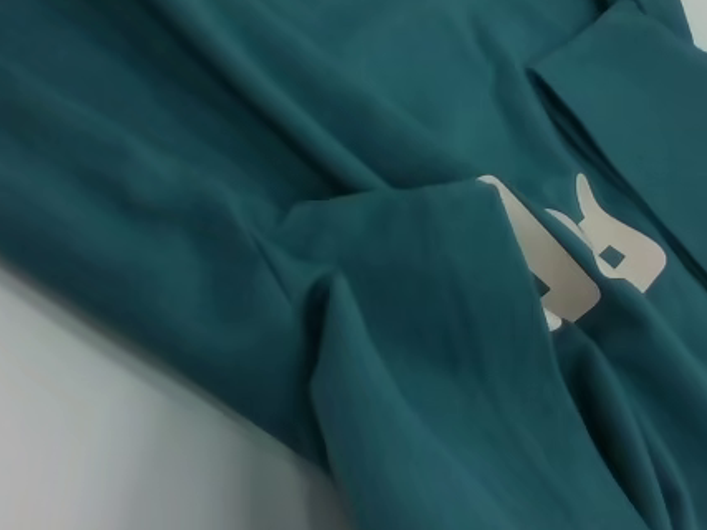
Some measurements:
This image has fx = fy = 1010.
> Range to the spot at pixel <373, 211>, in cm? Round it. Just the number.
29
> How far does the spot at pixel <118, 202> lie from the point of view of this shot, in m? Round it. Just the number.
0.27
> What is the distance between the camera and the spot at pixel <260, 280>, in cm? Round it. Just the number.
27
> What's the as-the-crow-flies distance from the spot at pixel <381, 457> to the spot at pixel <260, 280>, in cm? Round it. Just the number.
6
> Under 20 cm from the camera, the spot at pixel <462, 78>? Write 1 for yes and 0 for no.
0
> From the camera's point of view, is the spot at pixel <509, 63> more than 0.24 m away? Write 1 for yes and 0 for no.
1
